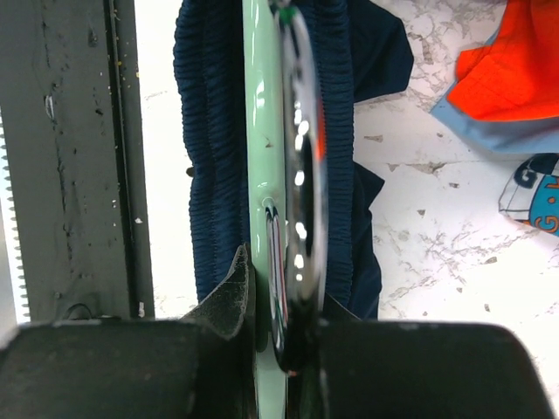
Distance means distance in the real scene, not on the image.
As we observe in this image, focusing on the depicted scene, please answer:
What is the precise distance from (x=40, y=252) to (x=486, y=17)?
1.752 ft

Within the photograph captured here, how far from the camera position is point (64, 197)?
36.2cm

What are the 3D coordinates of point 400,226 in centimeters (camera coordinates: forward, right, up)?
(37.6, 13.5, -1.8)

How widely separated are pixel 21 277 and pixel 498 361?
46.1 cm

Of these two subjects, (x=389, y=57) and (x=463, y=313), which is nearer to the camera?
(x=389, y=57)

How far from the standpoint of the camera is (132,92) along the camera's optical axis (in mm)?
354

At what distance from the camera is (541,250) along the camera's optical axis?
384 mm

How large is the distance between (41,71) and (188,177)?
0.181 metres

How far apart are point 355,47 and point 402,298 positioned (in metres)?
0.276

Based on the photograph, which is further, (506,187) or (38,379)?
(506,187)

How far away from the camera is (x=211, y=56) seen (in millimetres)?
139

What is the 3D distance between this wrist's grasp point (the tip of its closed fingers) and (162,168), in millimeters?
256

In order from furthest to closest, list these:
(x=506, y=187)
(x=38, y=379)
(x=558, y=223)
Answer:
(x=506, y=187) > (x=558, y=223) > (x=38, y=379)

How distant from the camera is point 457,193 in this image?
37.2 centimetres

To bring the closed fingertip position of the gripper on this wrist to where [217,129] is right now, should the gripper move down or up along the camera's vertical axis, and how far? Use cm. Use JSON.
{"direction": "up", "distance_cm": 5.6}

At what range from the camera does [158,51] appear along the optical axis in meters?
0.347

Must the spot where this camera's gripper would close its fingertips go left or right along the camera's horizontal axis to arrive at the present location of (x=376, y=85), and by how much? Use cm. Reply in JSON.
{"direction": "right", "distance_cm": 10.0}

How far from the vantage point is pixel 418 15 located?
0.346m

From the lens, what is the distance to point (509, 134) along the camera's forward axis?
1.054 feet

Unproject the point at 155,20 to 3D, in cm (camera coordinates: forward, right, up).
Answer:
(34.3, -12.5, 19.3)

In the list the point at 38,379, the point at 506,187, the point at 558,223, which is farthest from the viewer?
the point at 506,187

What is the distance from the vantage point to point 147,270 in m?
0.381

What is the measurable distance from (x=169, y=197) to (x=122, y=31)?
176 mm

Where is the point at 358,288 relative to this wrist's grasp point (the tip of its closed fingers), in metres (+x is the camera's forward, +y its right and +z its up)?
(0.176, 0.079, -0.054)

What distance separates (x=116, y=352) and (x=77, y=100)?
0.391 metres

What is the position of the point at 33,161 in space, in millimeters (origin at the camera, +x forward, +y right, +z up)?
(355, -257, 52)

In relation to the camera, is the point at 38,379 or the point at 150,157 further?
the point at 150,157
